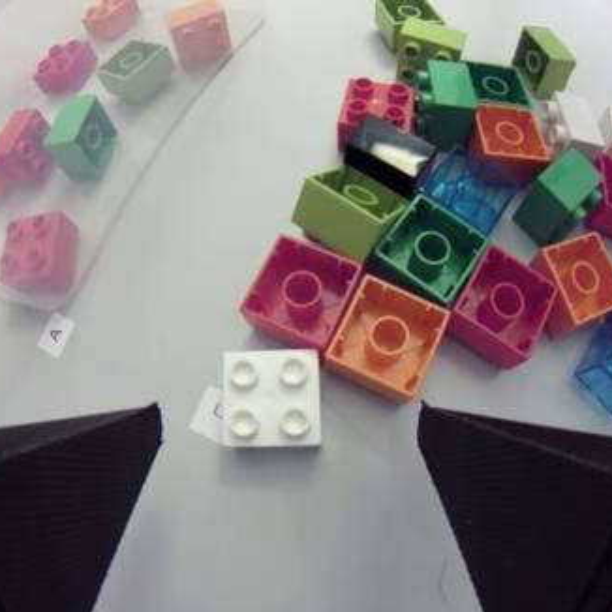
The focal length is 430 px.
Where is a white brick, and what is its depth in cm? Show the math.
Location: (275, 398)
Edges: (222, 397), (320, 397)
Size in the image = 320 − 222 = 98 px
Physical size ≈ 3.2 cm
Depth = focal length × physical size / size in the image = 430 × 3.2 / 98 = 14.0 cm
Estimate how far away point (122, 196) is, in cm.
18.3
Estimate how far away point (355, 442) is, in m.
0.144
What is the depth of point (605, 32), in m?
0.213
